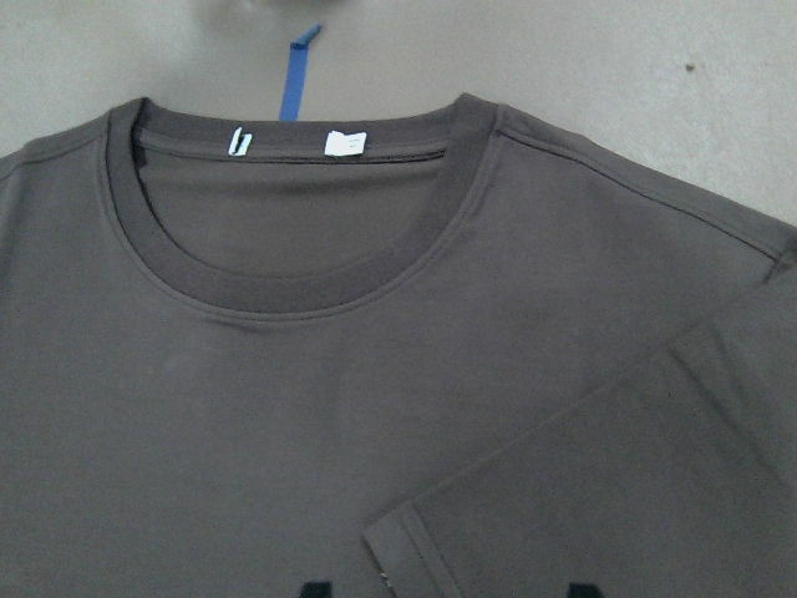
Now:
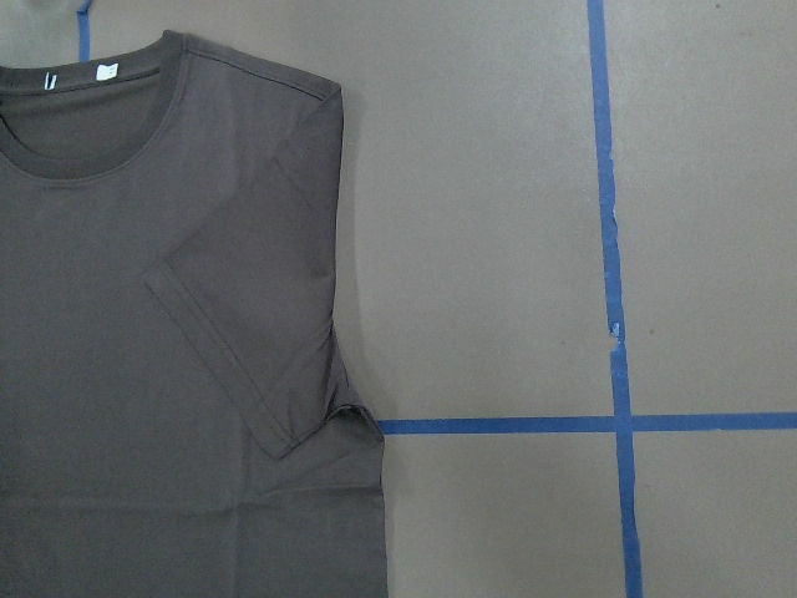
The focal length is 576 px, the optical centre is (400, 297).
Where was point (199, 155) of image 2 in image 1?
[505, 314]
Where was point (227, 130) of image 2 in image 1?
[565, 278]
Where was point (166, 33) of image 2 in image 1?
[465, 97]
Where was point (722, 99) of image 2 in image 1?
out of view
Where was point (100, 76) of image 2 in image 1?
[331, 149]
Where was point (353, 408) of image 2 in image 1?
out of view
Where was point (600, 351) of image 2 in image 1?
out of view
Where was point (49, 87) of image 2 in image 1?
[236, 152]
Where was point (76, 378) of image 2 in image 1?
out of view
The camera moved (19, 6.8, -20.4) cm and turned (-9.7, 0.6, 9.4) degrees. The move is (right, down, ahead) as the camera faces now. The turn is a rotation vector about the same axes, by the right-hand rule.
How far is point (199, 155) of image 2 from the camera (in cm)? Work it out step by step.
In image 1: (505, 314)
Lens distortion: small
With the camera's turn undone = (505, 314) rotated by (9.7, -0.6, -9.4) degrees = (493, 199)
Shift in x = 493 - 199 = 294 px
Pixels from centre = 493 - 400 = 93 px
Depth = (focal length * move right - pixels from centre * move ahead) / shift = (576 * 19 - 93 * (-20.4)) / 294 = (10944 - (-1897.2)) / 294 = 12841.2 / 294 = 43.7 cm
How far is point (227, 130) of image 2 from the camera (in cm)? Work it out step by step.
In image 1: (565, 278)
Lens distortion: small
With the camera's turn undone = (565, 278) rotated by (9.7, -0.6, -9.4) degrees = (549, 152)
Shift in x = 549 - 227 = 322 px
Pixels from centre = 549 - 400 = 149 px
Depth = (focal length * move right - pixels from centre * move ahead) / shift = (576 * 19 - 149 * (-20.4)) / 322 = (10944 - (-3039.6)) / 322 = 13983.6 / 322 = 43.4 cm
